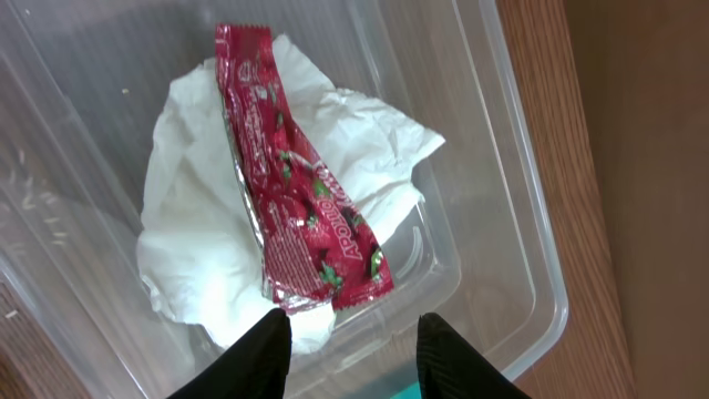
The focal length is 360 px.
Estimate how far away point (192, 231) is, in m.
0.178
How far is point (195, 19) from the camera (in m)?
0.195
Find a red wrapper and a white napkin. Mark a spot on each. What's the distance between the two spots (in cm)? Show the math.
Red wrapper: pixel (326, 266), depth ≈ 17.6 cm
White napkin: pixel (197, 249), depth ≈ 18.0 cm
Offset across the image ≈ 6.5 cm
Depth offset = 18.0 − 17.6 = 0.4 cm
Distance = √(offset across the image² + depth offset²) = √(6.5² + 0.4²) = 6.5 cm
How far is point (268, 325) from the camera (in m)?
0.082
